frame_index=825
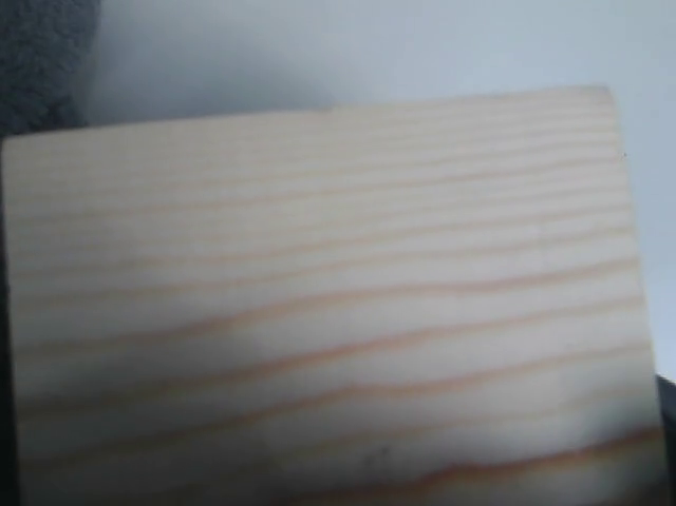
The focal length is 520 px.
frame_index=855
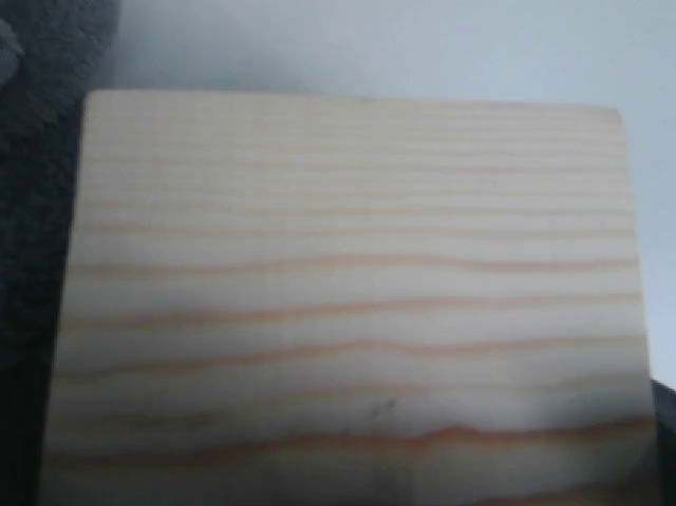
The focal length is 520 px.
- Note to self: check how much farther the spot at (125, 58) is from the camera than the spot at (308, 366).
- ~8.6 centimeters
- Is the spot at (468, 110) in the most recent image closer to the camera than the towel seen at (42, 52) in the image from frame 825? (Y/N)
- Y
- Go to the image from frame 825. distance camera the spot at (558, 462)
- ~6.5 centimeters
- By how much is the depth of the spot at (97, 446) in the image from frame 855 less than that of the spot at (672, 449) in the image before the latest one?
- 2.1 centimeters
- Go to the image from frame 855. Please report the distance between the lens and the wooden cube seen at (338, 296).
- ~6.4 centimeters
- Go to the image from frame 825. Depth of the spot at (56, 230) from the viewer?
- ~6.1 centimeters
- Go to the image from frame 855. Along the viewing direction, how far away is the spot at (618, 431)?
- ~6.4 centimeters
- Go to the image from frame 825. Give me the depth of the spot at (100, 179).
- ~6.2 centimeters
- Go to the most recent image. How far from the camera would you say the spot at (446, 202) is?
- ~7.0 centimeters
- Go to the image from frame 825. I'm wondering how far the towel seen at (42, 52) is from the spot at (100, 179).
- ~6.9 centimeters
